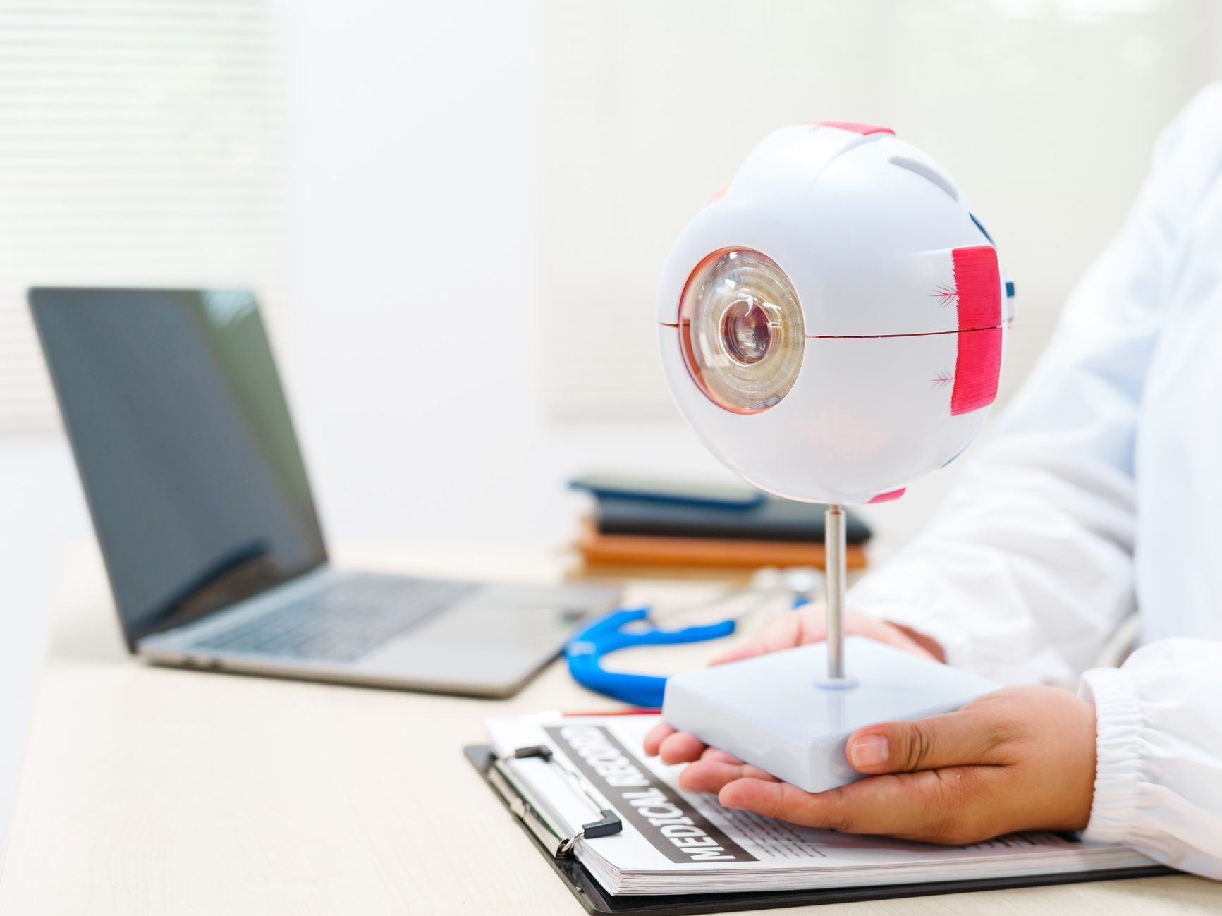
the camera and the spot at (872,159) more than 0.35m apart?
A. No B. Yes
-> B
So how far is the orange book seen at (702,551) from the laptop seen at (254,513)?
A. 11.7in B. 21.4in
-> A
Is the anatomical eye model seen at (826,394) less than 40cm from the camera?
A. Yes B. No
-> B
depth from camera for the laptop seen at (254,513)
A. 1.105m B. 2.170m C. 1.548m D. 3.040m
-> A
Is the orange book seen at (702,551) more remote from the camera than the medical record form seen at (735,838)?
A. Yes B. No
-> A
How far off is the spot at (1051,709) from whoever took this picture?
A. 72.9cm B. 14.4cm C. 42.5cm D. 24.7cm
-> A
